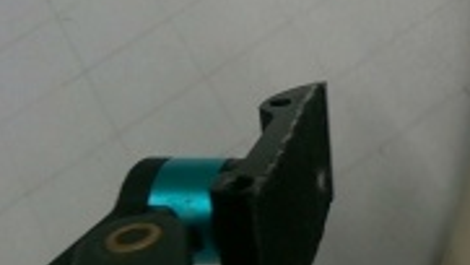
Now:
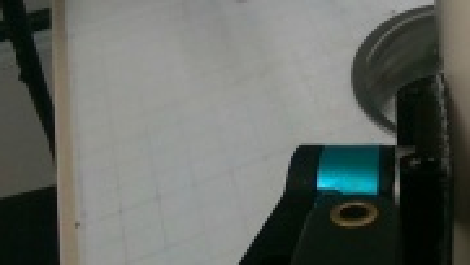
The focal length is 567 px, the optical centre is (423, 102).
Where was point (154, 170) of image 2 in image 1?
out of view
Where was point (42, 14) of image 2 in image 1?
out of view
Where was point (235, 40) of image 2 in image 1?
out of view
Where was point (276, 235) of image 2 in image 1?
on the gripper
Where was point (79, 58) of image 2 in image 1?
out of view
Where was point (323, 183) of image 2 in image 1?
on the gripper
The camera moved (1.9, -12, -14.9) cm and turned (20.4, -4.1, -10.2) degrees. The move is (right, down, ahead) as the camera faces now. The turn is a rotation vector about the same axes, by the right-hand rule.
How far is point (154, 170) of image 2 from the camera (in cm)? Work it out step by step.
Match in image 1: out of view, so can't triangulate
Depth by eye ≈ 38.3 cm
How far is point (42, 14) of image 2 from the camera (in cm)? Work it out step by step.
Match in image 1: out of view, so can't triangulate
Depth by eye ≈ 147.8 cm
